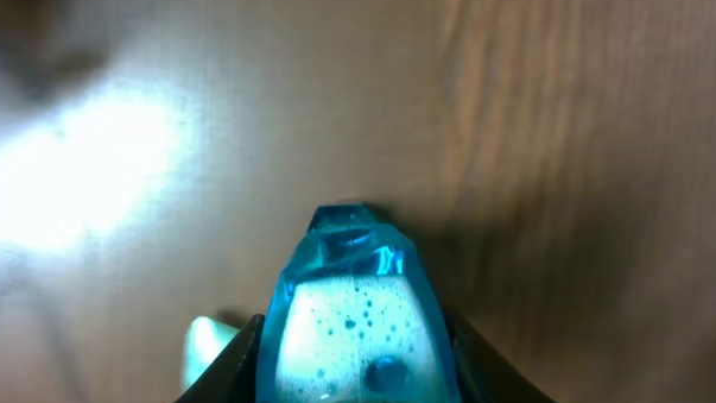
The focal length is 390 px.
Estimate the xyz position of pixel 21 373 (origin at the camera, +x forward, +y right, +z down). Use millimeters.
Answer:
(193, -175, 90)

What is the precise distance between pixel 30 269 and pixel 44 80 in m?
0.094

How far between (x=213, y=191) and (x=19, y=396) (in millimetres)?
149

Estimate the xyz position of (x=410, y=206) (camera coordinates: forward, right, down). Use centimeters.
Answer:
(19.7, 2.6, 0.2)

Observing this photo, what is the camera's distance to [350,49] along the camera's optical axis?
0.615 ft

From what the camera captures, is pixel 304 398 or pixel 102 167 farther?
pixel 102 167

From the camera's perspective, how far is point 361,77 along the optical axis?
0.189 m

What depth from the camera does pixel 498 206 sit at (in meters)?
0.200

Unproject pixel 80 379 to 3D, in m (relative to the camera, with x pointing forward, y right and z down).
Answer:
(0.195, -0.146, 0.093)

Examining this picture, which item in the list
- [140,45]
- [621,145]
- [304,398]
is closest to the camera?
[304,398]

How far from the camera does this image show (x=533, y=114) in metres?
0.197

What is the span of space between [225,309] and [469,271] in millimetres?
128

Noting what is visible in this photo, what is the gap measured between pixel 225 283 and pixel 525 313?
15.9cm

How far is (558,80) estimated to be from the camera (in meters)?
0.196

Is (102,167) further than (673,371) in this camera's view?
No

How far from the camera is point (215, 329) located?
18.9 cm

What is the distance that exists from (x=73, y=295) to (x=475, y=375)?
20.7 centimetres

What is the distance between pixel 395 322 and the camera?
7.2 centimetres

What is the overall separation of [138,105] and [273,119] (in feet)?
0.217

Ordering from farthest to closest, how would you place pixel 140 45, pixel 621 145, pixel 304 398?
pixel 621 145 → pixel 140 45 → pixel 304 398

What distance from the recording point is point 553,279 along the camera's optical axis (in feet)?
0.676

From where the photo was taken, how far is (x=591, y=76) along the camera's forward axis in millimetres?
197
